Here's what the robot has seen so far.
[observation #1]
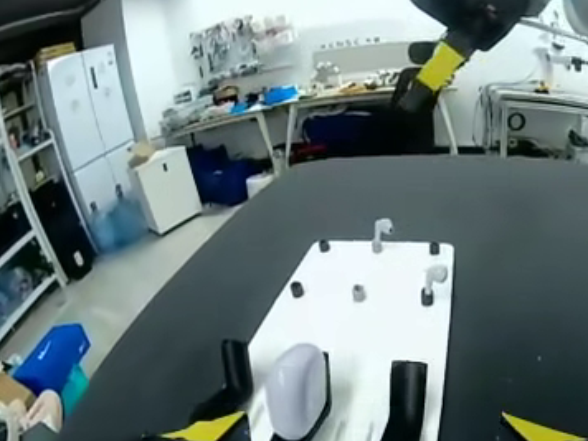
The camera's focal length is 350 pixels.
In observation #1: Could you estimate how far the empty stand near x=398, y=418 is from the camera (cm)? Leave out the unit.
16
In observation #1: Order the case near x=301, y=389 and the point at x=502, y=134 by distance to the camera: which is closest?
case near x=301, y=389
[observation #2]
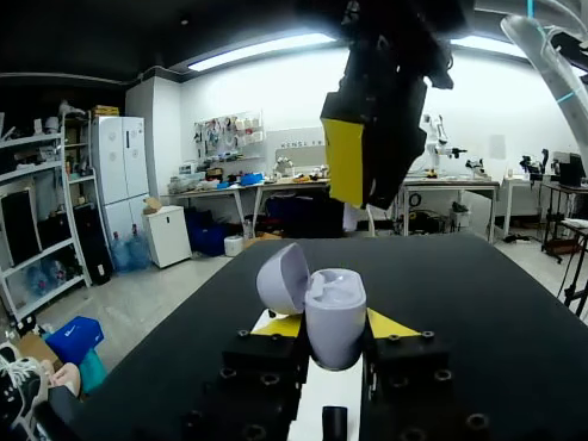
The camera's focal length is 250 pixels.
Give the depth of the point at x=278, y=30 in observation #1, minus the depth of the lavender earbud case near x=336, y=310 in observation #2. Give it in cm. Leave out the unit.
292
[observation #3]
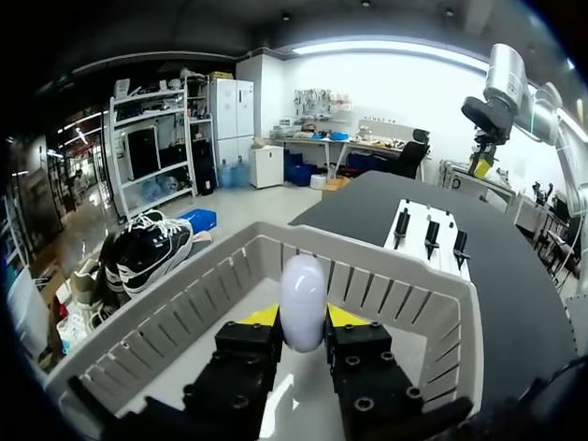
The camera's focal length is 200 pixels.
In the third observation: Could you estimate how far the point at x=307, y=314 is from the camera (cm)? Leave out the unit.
9
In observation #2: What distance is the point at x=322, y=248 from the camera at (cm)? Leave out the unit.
67
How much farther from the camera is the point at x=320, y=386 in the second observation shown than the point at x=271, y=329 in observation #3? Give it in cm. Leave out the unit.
15
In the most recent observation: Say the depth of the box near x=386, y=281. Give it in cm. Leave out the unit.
16
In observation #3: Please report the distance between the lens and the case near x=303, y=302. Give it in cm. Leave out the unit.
9
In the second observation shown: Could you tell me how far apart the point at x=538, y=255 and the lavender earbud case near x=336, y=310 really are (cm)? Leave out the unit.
283
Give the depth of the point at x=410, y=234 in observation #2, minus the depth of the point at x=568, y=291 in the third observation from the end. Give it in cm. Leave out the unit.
221
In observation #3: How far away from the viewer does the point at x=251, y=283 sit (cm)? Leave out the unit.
23
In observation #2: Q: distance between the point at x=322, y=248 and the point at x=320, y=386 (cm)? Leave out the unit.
45
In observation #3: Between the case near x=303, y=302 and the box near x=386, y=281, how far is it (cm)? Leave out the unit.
11
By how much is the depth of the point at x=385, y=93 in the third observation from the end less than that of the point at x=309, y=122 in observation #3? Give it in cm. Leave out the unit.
107
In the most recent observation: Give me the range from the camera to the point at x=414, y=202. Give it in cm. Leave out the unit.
49
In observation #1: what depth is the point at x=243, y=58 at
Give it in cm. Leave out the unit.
326
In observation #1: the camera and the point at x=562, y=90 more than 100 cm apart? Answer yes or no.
yes
